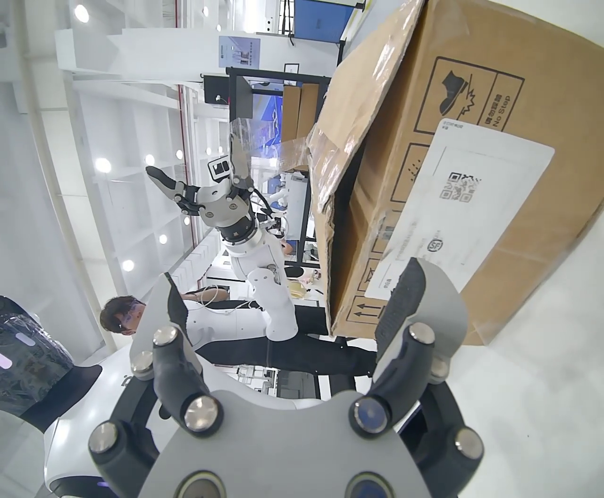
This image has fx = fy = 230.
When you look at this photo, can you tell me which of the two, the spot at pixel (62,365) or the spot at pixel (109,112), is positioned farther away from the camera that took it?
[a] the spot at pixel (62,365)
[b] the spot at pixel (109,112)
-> b
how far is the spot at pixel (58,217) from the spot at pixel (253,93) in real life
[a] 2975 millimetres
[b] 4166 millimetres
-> b
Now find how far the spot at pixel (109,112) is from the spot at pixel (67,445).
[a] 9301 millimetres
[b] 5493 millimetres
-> b
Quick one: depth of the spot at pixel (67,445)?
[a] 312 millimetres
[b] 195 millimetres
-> a
